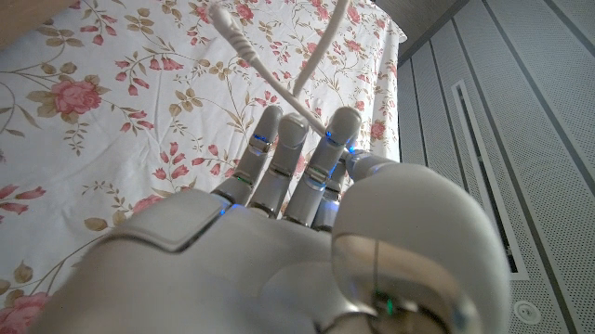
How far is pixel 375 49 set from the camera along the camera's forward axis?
860 millimetres

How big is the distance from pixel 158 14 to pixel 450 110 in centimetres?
168.4

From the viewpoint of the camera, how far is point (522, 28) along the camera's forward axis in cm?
122.3

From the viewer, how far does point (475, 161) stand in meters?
1.177

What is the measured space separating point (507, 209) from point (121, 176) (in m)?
1.423

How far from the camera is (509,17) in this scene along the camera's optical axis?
4.336 feet

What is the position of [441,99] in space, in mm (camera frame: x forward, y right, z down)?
(1549, 1049, -518)

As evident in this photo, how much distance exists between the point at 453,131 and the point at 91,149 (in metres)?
1.713

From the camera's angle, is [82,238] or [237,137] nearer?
[82,238]

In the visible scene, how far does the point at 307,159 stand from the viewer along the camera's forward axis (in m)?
0.510

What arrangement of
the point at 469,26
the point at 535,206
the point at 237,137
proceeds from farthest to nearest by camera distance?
1. the point at 469,26
2. the point at 535,206
3. the point at 237,137

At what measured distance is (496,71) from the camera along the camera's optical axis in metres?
1.260

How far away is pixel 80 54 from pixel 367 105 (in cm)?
69.4

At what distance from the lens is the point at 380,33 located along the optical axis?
93.9 cm

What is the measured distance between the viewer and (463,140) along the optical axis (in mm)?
1284

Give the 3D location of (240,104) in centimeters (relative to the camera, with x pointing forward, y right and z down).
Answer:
(47.1, -13.9, -14.8)

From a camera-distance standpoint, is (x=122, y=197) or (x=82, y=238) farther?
(x=122, y=197)

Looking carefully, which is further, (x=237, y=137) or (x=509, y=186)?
(x=509, y=186)

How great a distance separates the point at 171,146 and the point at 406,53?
2446 mm

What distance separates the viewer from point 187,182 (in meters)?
0.367

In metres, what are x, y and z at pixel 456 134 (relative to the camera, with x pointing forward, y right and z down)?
(1.342, 1.005, -0.242)

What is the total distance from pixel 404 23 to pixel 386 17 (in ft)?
3.771

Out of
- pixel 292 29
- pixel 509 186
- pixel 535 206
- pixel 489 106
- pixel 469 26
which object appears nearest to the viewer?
pixel 292 29
